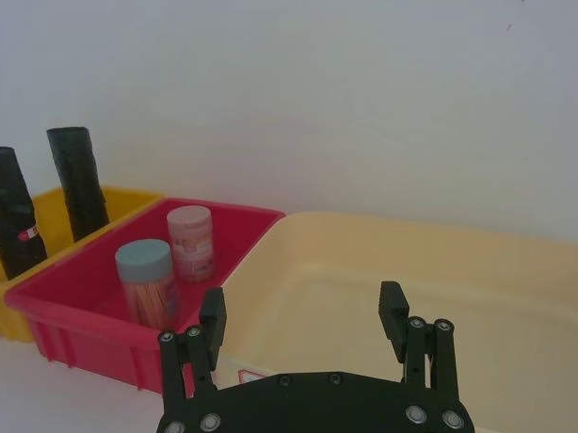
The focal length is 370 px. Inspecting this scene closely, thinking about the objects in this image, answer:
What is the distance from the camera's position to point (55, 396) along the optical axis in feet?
0.98

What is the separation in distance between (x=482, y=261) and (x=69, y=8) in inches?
24.76

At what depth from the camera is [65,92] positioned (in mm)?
577

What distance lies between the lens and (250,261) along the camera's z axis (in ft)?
1.15

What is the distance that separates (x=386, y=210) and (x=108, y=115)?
0.44 meters

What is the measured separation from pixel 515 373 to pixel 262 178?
1.199 ft

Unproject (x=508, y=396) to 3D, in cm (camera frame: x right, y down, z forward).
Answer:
(17.9, 14.7, 29.7)

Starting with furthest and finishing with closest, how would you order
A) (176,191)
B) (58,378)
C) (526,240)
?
(176,191) → (526,240) → (58,378)

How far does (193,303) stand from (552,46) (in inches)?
17.27

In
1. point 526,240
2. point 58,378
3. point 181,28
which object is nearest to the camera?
point 58,378

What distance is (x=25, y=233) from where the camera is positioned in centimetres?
36.9

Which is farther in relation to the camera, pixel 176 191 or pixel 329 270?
pixel 176 191

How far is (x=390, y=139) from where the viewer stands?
17.47 inches

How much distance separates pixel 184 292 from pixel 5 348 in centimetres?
16.9

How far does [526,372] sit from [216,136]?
445mm

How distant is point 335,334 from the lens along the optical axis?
1.196 feet

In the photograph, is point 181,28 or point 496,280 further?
point 181,28

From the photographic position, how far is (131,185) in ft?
1.99

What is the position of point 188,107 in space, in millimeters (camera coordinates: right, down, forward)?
(-141, -153, 518)

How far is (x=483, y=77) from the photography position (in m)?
0.38

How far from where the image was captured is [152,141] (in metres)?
0.56

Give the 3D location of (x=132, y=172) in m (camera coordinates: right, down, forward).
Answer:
(-0.253, -0.071, 0.596)

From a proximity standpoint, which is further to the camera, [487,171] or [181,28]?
[181,28]
